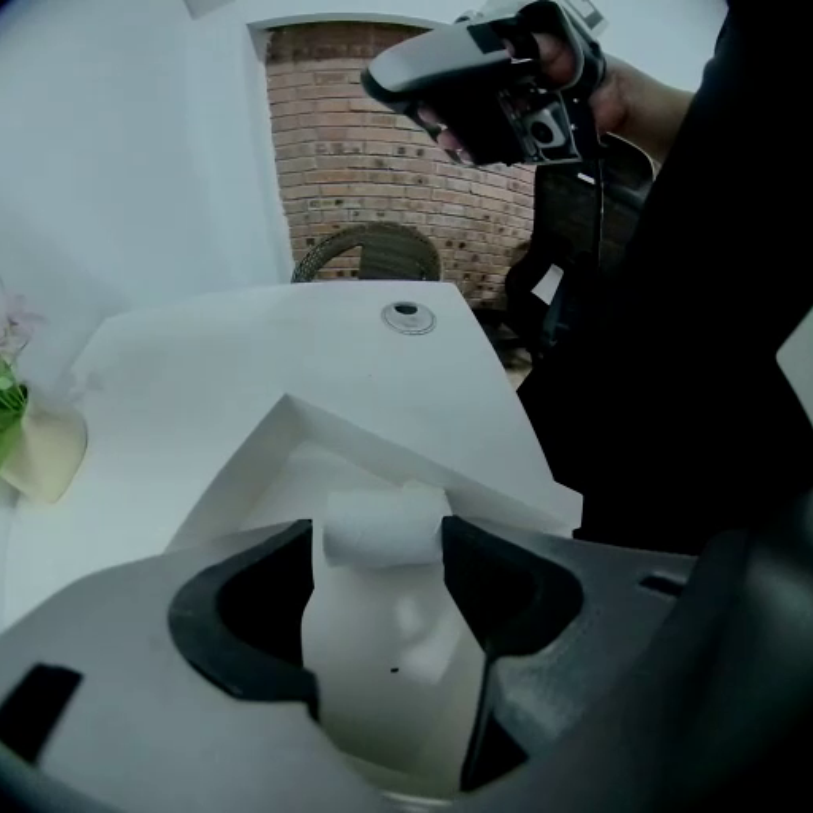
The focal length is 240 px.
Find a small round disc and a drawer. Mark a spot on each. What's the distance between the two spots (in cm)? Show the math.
Small round disc: at (412, 319), depth ≈ 27.9 cm
Drawer: at (346, 427), depth ≈ 12.8 cm
Gap across the image ≈ 12.9 cm
Depth gap = 27.9 − 12.8 = 15.1 cm
Straight-line distance = √(gap across the image² + depth gap²) = √(12.9² + 15.1²) = 19.9 cm
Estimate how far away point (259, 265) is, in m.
0.84
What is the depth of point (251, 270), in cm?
84.6
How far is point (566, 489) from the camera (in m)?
0.10
